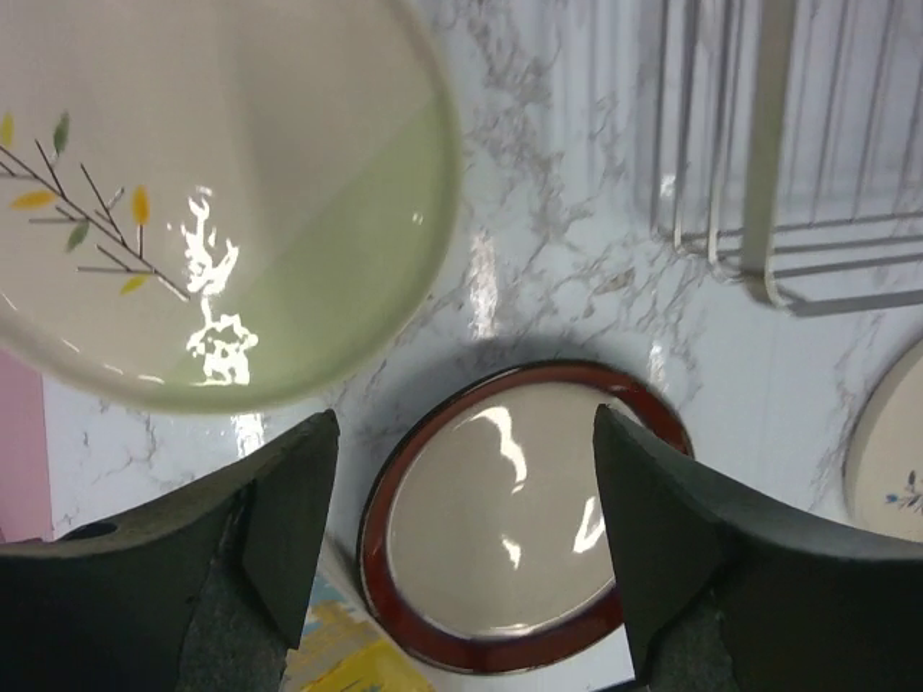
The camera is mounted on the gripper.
(1) How far ahead of the fingertips is the pale yellow plate @ (232,172), measured along the gripper's pointing direction? A rough figure will do. Reply in plain English.
Solution: Roughly 12 cm.
(2) From the jaws, how far left or right is the pale yellow plate @ (232,172)? A rough figure will do. Reply in plain English.
Solution: About 10 cm left.
(3) Along the viewing direction, how far away is the red-rimmed plate @ (485,565)? A rough figure will do. Reply in plain English.
Solution: 34 cm.
(4) is the red-rimmed plate @ (485,565) on the gripper's right side
Solution: yes
